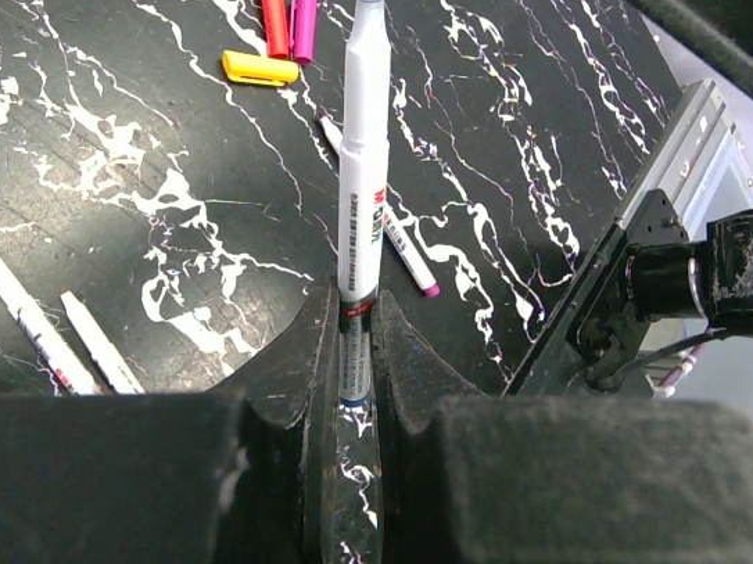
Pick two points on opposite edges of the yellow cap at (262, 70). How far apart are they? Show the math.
Real span: about 4.2 cm
Opposite edges: (223, 64), (297, 77)
Span in the image = sqrt((297 - 223)^2 + (77 - 64)^2) = 75 px
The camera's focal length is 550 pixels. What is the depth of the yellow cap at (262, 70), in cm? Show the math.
Depth = focal length * real span / span in the image = 550 * 4.2 / 75 = 30.8 cm
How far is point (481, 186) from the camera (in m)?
0.39
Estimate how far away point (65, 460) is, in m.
0.03
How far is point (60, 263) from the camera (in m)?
0.24
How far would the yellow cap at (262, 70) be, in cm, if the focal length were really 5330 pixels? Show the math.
Depth = focal length * real span / span in the image = 5330 * 4.2 / 75 = 298.5 cm
